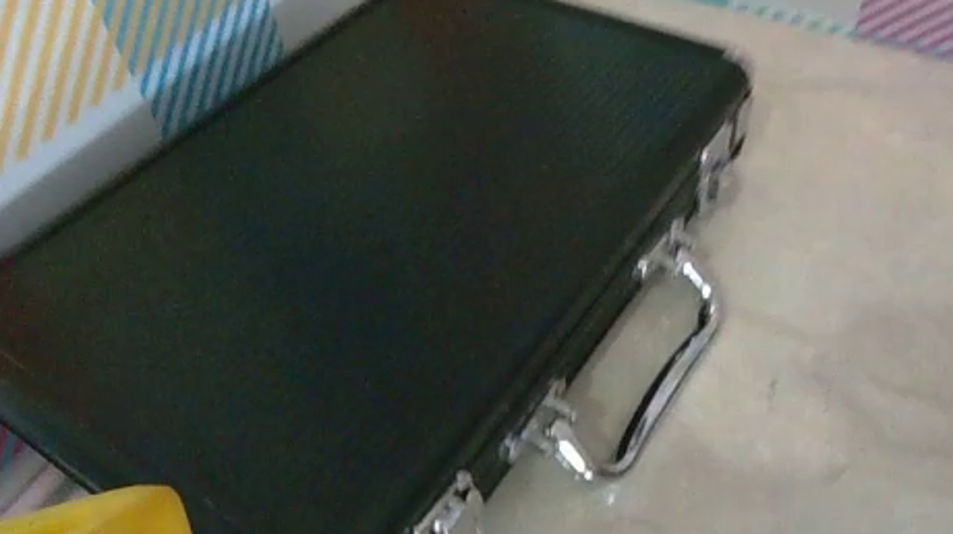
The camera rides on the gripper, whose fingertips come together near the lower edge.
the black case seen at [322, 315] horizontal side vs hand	left
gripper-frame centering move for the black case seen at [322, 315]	9.3 cm left / 7.9 cm down
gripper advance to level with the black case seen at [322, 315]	17.1 cm
